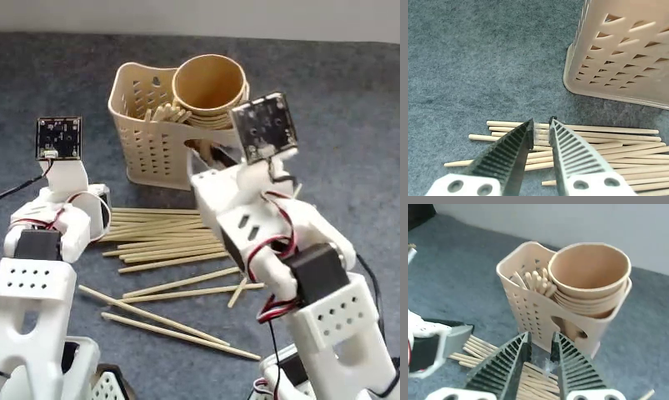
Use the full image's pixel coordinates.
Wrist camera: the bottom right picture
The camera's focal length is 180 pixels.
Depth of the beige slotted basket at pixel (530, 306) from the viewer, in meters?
~0.231 m
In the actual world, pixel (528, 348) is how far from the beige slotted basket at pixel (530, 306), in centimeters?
~11.4 cm
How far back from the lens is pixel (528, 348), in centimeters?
~12.0 cm
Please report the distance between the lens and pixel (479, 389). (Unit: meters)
~0.078 m
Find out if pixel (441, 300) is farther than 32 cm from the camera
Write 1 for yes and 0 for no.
1
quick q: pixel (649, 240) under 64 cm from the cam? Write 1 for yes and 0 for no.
1
